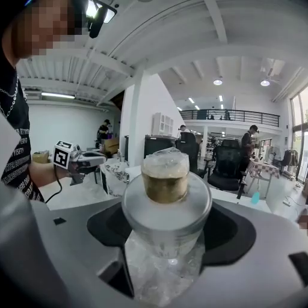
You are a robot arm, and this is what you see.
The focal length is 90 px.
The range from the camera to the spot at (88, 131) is 12.9 feet.
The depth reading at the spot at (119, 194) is 5.8 feet.
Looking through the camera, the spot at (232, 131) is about 16.7 feet away.
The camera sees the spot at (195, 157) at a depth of 4.5 feet.
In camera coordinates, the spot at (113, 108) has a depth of 14.1 feet.
